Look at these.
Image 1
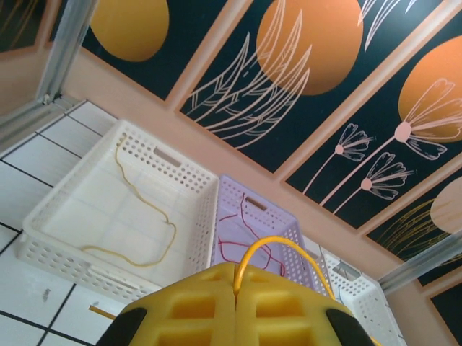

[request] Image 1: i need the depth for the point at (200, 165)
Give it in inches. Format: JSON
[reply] {"result_in": 25.7}
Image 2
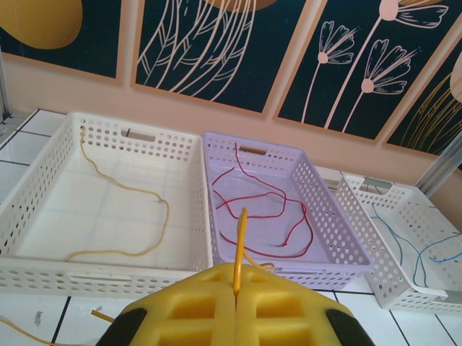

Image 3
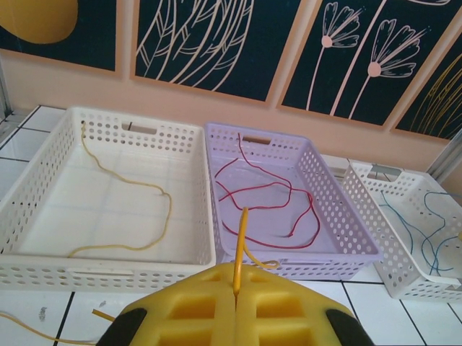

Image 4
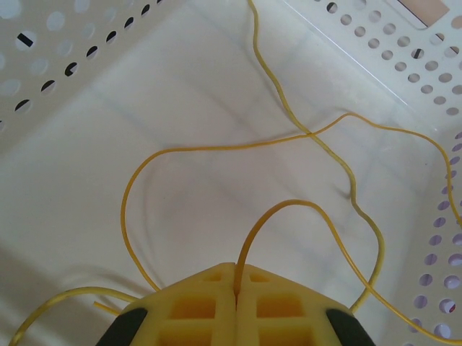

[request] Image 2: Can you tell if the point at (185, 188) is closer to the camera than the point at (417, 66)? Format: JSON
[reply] {"result": true}
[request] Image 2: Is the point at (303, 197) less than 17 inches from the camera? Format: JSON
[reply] {"result": false}
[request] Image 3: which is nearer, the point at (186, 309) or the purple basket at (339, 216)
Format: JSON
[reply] {"result": "point at (186, 309)"}
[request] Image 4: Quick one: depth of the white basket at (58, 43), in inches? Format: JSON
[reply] {"result_in": 4.9}
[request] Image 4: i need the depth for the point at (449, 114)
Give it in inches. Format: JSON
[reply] {"result_in": 9.4}
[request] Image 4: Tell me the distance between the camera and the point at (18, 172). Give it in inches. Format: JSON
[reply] {"result_in": 5.5}
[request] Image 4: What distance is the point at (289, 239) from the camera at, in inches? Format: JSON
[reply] {"result_in": 6.9}
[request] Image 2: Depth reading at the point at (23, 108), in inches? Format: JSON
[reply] {"result_in": 25.1}
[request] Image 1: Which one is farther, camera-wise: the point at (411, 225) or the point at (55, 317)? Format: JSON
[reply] {"result": "point at (411, 225)"}
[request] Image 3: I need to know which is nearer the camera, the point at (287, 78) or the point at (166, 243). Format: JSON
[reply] {"result": "point at (166, 243)"}
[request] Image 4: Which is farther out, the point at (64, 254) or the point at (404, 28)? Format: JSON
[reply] {"result": "point at (404, 28)"}
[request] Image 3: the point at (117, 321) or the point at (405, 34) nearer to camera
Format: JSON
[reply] {"result": "point at (117, 321)"}
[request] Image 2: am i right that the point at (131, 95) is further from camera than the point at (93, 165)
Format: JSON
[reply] {"result": true}
